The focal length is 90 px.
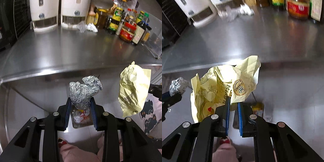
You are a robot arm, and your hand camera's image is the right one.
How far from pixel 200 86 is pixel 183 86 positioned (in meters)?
0.068

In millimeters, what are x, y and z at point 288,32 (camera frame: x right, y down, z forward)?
(129, -129, 206)

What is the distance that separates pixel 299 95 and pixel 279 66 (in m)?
0.075

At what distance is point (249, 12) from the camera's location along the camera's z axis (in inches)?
11.32

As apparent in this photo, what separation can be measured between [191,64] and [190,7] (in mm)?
312

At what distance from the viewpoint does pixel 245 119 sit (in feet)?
0.250

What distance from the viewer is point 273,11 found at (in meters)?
0.280

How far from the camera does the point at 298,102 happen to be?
14.5 cm

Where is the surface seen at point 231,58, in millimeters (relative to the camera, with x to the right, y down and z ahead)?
(-26, -54, 209)

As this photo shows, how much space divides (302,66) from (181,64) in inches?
13.86

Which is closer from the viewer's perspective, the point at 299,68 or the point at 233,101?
the point at 233,101

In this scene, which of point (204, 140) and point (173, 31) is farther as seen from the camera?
point (173, 31)

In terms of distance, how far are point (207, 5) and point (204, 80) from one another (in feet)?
1.438

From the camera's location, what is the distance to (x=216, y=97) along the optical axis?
0.127 metres

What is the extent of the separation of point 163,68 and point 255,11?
48.1 centimetres

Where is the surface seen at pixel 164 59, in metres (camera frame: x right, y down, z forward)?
(-0.407, -0.108, 0.338)

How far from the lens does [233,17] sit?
0.307m

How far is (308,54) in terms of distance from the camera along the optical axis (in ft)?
0.529

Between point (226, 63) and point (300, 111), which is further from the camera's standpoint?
point (226, 63)

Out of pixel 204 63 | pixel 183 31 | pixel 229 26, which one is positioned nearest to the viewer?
pixel 204 63

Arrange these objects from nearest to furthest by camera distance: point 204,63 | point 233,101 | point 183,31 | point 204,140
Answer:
1. point 204,140
2. point 233,101
3. point 204,63
4. point 183,31

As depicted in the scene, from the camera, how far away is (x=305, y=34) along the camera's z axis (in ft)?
0.617

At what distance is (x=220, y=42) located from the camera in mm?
250
